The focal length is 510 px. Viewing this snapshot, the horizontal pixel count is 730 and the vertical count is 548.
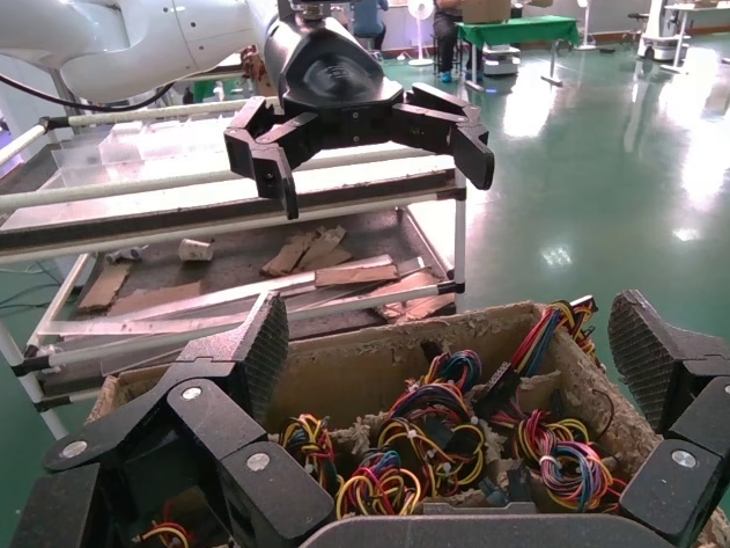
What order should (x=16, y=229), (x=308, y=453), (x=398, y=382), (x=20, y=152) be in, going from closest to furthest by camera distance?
(x=308, y=453), (x=398, y=382), (x=16, y=229), (x=20, y=152)

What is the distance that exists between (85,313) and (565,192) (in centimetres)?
239.5

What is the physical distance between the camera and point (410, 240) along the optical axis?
178.4 centimetres

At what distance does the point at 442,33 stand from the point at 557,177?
318.4cm

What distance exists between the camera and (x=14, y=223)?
43.12 inches

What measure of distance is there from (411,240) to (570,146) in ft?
7.180

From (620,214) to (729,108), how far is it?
90.92 inches

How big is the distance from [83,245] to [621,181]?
2.789 meters

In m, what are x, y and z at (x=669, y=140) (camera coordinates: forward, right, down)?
(3.344, 2.134, -0.936)

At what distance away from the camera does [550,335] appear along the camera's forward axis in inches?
17.47

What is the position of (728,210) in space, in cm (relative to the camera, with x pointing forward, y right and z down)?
(245.2, 189.6, -33.3)

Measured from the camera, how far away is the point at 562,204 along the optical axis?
2.685m

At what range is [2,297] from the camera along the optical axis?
2403mm

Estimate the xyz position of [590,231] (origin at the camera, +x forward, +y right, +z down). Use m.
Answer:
(2.415, 1.123, -0.213)

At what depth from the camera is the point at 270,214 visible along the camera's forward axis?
115.2 cm

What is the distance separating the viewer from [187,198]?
115.6 cm

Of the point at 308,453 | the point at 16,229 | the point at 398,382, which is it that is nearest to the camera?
the point at 308,453

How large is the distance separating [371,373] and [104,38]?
433mm

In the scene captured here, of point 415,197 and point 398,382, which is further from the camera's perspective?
point 415,197

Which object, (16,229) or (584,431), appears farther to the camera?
(16,229)

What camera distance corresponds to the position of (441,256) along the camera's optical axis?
157.8cm

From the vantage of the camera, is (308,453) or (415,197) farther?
(415,197)

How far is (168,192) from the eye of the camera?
1187mm
